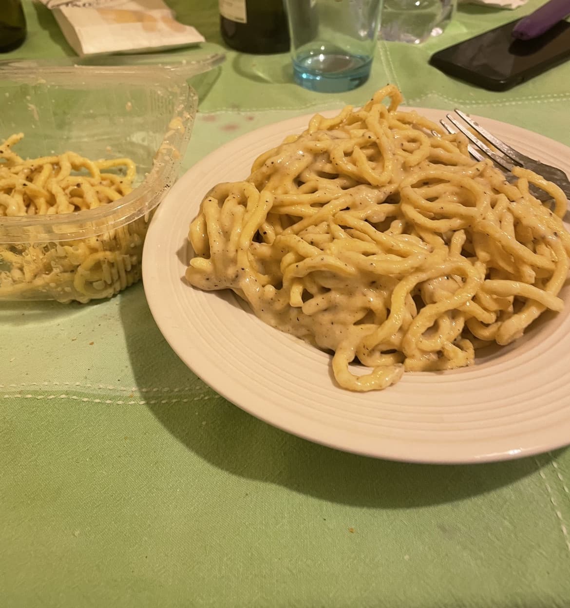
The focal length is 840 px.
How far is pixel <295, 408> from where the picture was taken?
around 33.0 cm
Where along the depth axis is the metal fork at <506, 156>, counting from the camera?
around 44.4 cm
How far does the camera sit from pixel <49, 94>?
around 53.2 cm
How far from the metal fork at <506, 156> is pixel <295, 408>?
around 20.1 cm
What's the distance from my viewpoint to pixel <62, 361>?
around 40.8 cm
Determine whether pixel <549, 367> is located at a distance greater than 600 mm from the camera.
no
